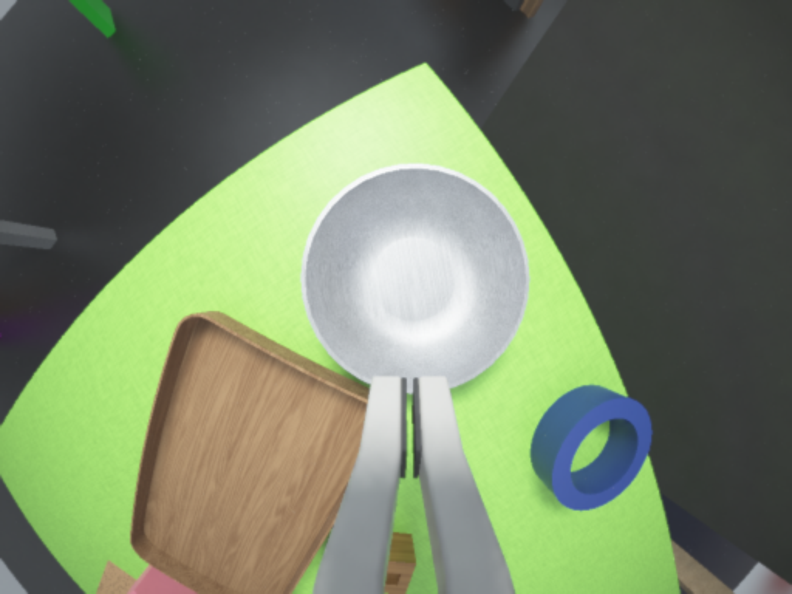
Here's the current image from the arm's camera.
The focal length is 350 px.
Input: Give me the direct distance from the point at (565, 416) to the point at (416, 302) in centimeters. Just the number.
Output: 16.0
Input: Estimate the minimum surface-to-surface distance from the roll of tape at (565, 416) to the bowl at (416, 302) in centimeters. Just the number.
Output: 9.1
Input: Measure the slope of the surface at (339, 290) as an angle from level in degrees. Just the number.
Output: 39
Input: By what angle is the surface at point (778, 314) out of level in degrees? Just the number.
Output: 90
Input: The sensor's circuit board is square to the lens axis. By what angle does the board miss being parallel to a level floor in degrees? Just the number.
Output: 3
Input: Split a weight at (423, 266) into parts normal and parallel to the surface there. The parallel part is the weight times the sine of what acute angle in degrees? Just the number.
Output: 0
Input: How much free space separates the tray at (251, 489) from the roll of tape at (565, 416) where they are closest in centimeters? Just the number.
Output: 14.0
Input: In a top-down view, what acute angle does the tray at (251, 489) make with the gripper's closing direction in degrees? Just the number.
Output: 64
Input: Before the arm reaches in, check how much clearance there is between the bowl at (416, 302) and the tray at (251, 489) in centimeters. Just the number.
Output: 1.7
